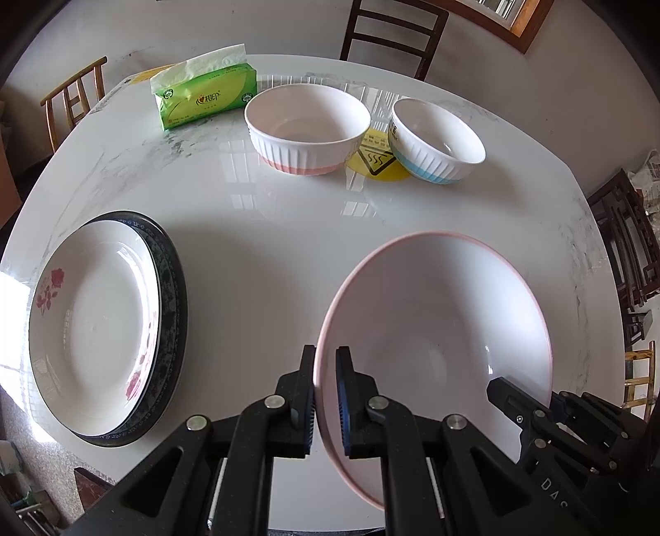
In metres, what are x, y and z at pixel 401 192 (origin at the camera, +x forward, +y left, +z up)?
(0.245, -0.080, 0.097)

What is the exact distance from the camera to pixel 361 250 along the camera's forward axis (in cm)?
21.4

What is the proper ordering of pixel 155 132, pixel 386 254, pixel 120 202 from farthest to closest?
pixel 155 132
pixel 120 202
pixel 386 254

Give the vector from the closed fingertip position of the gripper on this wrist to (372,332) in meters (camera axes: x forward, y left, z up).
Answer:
(0.022, -0.029, 0.005)

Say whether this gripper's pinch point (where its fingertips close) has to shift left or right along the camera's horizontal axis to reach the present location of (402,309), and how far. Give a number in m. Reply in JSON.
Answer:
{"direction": "right", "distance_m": 0.050}

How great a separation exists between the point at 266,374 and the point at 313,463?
0.251 feet

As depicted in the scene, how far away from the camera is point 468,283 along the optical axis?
0.479 ft

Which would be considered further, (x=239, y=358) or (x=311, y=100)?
(x=311, y=100)

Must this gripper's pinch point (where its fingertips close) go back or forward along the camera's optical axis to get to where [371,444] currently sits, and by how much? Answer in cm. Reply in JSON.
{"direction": "back", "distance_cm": 6.8}

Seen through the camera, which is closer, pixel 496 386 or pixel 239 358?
pixel 496 386

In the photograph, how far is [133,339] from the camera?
149 mm

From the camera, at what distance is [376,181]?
245 mm

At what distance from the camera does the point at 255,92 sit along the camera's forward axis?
9.83 inches

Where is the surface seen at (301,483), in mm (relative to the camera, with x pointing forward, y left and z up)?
(144, 18, -147)

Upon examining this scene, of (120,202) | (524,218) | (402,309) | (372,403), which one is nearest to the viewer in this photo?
(372,403)

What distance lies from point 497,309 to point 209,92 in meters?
0.367

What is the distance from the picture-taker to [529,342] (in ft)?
0.403

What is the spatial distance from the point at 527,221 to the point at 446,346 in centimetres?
27.6

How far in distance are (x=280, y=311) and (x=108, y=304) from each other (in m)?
0.156

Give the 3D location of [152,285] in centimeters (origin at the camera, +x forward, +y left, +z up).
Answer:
(13.9, 11.4, -0.1)

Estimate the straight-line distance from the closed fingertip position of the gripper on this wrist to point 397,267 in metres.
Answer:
0.060

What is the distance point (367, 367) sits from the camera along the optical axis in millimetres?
154

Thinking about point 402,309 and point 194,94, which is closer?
point 402,309

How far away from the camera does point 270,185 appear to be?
225mm

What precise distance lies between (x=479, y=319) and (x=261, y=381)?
161 mm

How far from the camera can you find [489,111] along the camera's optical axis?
0.829 meters

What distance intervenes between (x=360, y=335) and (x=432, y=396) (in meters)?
0.077
